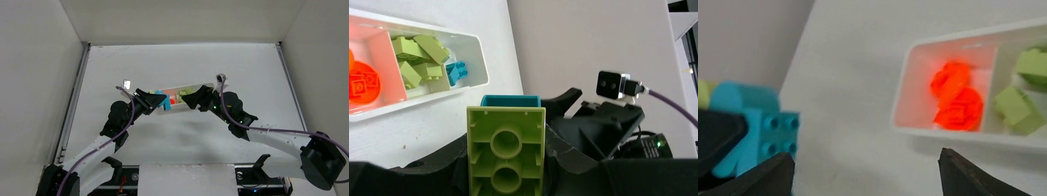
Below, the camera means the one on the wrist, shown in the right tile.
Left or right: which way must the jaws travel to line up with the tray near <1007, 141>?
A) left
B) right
B
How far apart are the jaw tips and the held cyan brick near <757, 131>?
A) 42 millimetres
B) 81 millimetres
B
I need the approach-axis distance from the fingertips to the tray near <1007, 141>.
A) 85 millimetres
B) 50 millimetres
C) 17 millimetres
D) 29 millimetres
B
